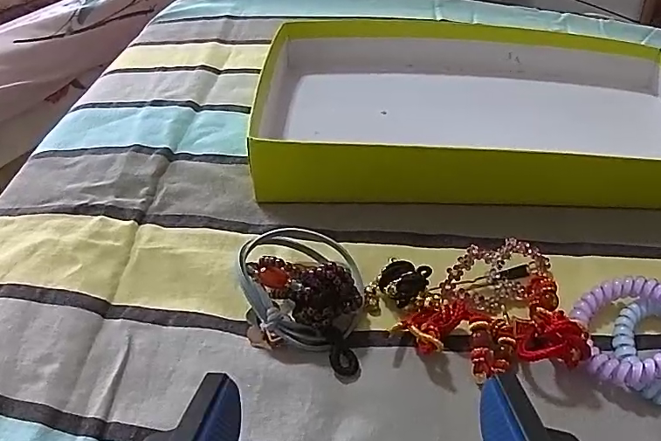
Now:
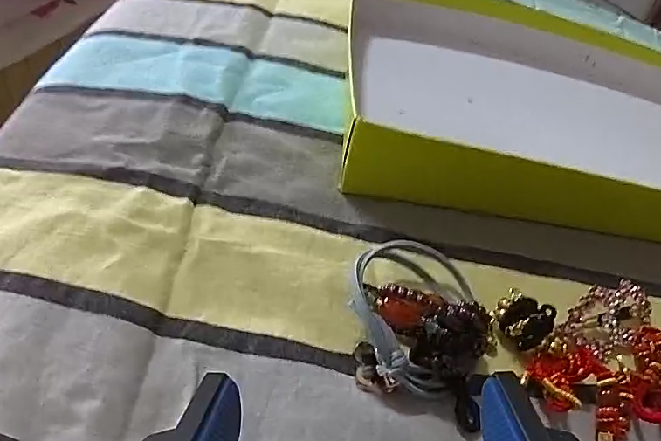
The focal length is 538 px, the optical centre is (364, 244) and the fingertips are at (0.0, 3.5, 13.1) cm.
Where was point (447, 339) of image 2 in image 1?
[310, 296]
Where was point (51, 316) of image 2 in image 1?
[29, 310]
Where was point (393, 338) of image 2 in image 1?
[269, 300]
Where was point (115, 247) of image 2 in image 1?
[77, 260]
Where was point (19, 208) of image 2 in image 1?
[12, 241]
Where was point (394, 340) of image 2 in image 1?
[269, 301]
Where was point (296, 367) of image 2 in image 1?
[203, 332]
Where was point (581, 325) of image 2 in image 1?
[468, 283]
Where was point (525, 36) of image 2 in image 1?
[452, 48]
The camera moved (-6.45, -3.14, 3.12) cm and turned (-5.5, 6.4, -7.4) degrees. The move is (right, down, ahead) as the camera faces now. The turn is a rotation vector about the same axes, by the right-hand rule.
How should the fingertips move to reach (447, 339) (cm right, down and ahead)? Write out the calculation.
Match in image 1: (310, 296)
Lens distortion: small
With the camera's turn undone = (310, 296) rotated by (5.5, -6.4, 7.4) degrees = (246, 233)
Disparity in x = 246 - 447 = -201 px
Pixels from centre = 246 - 364 = -118 px
Depth = (focal length · move right - pixels from centre · move ahead) / disparity = (538 · (-6.45) - (-118) · 3.12) / (-201) = (-3470.1 - (-368.16)) / (-201) = -3101.94 / (-201) = 15.4 cm
Right of the camera = (x - centre x) · depth / focal length = (447 - 364) · 15.4 / 538 = 2.4 cm
Down from the camera = (y - centre y) · depth / focal length = (339 - 244) · 15.4 / 538 = 2.7 cm
From the fingertips = (right, down, depth) - fingertips = (2.4, 2.7, 15.4) - (0.0, 3.5, 13.1) = (2.4, -0.8, 2.3) cm
If I closed now, would that point be between the fingertips? no
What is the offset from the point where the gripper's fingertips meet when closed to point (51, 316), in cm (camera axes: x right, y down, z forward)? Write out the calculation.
Match in image 1: (29, 310)
Lens distortion: too large to triangulate
Estimated depth ≈ 14.3 cm
Right of the camera ≈ -9.5 cm
Down from the camera ≈ 2.2 cm
From the fingertips = (right, down, depth) - fingertips = (-9.5, 2.2, 14.3) - (0.0, 3.5, 13.1) = (-9.5, -1.3, 1.2) cm
If I closed now, would that point be between the fingertips? no
